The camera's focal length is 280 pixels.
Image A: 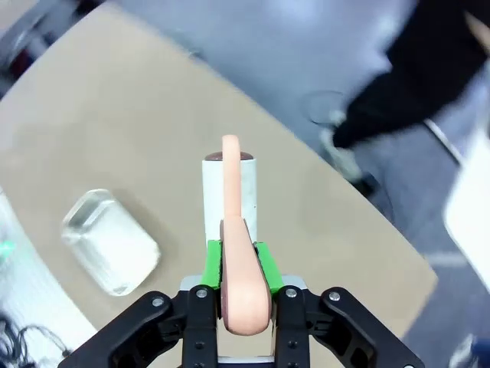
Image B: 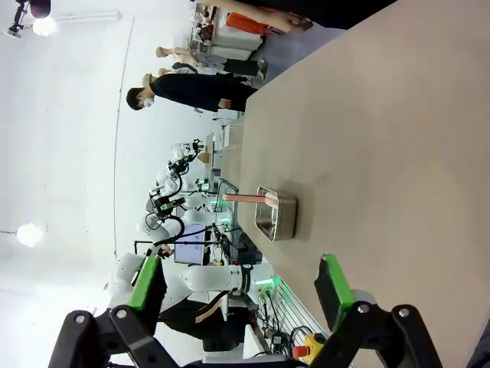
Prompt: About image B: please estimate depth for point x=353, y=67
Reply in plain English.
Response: Point x=353, y=67 appears at a camera distance of 45.6 centimeters.

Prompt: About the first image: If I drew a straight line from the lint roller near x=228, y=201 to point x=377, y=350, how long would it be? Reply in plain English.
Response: Taking depth into account, the lint roller near x=228, y=201 and point x=377, y=350 are 12.7 centimeters apart.

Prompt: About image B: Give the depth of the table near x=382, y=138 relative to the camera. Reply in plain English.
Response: The table near x=382, y=138 appears at a camera distance of 38.9 centimeters.

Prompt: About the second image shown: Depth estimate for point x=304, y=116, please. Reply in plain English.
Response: Seen from the camera, point x=304, y=116 lies at a depth of 67.0 centimeters.

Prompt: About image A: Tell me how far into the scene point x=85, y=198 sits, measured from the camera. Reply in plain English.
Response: From the lens, point x=85, y=198 is about 46.9 centimeters away.

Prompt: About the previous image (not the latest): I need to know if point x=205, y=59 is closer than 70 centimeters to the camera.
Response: No

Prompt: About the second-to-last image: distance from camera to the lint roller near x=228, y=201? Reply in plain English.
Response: From the lens, the lint roller near x=228, y=201 is about 17.9 centimeters away.

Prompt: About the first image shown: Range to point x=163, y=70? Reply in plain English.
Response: The distance from the camera to point x=163, y=70 comes out to 60.0 centimeters.

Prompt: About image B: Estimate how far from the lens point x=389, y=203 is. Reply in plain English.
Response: Point x=389, y=203 sits 36.8 centimeters from the camera.

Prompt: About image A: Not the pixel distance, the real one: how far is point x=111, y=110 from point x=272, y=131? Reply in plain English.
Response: The vector from point x=111, y=110 to point x=272, y=131 has a length of 37.0 centimeters.

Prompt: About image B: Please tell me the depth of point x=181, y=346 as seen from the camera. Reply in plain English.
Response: The estimated depth of point x=181, y=346 from the camera is 339.9 centimeters.

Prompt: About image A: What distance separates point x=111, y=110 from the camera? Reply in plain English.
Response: The camera is separated from point x=111, y=110 by 57.2 centimeters.

